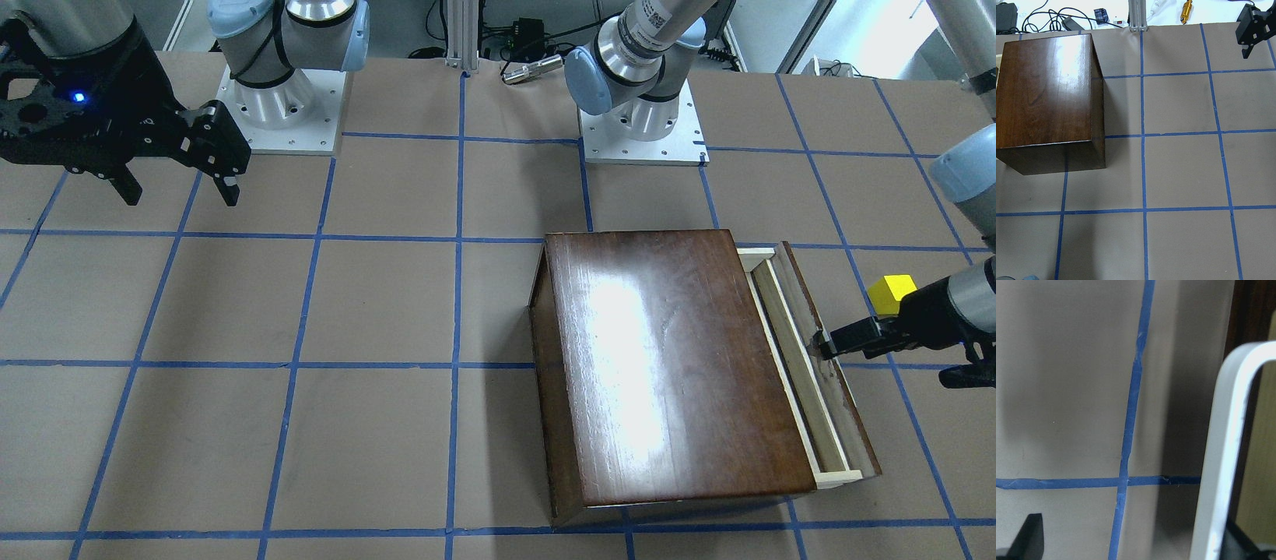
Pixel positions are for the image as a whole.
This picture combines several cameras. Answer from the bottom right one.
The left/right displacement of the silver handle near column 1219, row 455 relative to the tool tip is 2.3 inches to the right.
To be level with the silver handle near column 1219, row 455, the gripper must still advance 0.2 inches.
